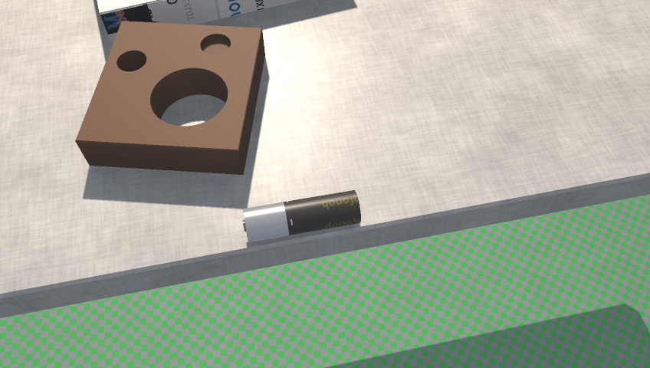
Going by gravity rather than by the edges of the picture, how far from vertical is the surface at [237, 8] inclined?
0°

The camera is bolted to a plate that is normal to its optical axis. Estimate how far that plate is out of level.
33°

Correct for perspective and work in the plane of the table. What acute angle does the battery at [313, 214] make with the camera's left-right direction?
11°

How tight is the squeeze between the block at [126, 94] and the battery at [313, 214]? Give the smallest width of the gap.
34 mm

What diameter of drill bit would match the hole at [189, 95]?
52 mm

